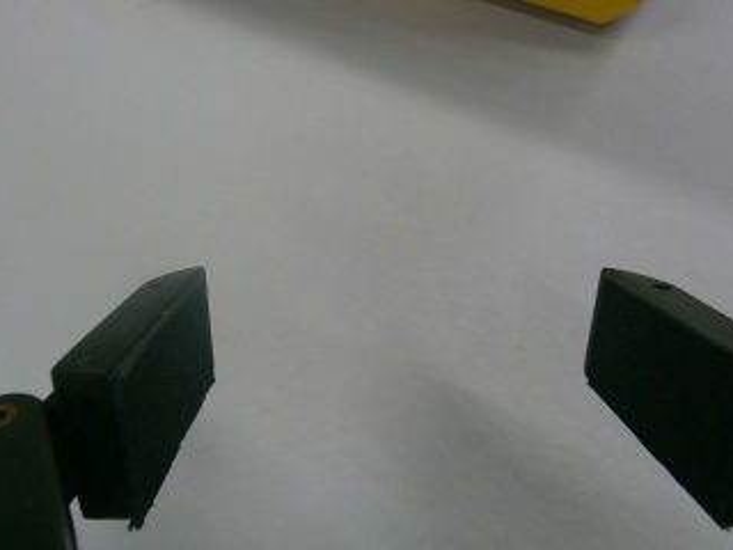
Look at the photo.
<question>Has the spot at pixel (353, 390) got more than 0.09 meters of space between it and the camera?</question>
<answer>Yep.</answer>
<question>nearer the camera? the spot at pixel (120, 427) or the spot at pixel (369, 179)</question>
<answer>The spot at pixel (120, 427).</answer>
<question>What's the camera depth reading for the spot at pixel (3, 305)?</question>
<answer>0.16 meters.</answer>
